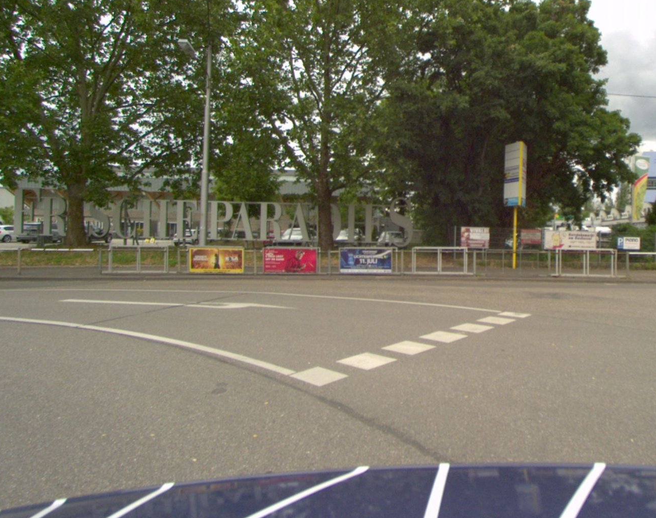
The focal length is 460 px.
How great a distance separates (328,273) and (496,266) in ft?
21.9

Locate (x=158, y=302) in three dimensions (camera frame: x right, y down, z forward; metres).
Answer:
(-3.42, 0.91, 11.35)

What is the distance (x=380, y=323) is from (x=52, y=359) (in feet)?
14.4

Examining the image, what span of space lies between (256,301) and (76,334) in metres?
3.64

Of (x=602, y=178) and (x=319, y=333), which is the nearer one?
(x=319, y=333)

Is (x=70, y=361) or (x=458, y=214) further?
(x=458, y=214)

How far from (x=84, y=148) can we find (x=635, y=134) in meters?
23.6

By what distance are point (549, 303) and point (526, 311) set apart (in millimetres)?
1535

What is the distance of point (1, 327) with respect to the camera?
8.98 m

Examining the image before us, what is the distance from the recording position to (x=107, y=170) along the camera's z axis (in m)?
28.9

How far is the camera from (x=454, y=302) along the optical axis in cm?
999

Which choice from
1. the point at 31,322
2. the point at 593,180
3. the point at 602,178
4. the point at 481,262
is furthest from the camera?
the point at 593,180

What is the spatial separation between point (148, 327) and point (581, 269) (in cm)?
1581

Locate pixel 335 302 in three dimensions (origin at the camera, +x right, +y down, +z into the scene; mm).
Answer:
(299, 960, 10489)

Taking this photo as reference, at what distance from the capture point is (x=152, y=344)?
7350mm

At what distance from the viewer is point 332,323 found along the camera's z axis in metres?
8.17

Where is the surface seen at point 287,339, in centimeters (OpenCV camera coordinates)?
(-48, 117, 721)

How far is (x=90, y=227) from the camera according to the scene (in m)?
27.7

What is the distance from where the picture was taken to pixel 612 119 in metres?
17.7

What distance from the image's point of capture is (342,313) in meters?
9.08

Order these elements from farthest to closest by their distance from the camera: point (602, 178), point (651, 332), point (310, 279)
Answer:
point (602, 178)
point (310, 279)
point (651, 332)

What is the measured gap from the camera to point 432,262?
19.2 m

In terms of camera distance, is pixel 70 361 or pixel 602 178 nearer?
pixel 70 361
